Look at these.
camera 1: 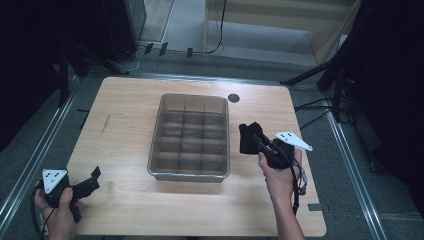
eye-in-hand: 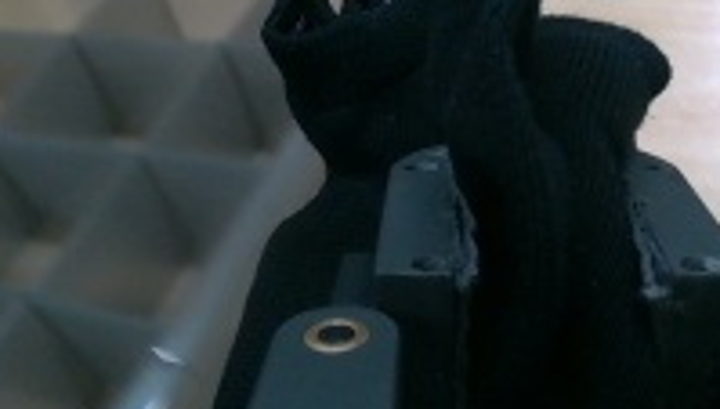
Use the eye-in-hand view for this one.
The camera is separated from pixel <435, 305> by 75 millimetres.
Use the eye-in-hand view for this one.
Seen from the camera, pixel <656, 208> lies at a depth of 83 millimetres.
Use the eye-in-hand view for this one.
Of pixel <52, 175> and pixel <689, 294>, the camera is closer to pixel <689, 294>.
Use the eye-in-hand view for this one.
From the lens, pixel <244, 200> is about 273 millimetres away.
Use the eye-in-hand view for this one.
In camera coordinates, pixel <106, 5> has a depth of 344 millimetres.
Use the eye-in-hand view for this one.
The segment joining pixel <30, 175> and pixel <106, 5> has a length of 83 millimetres.
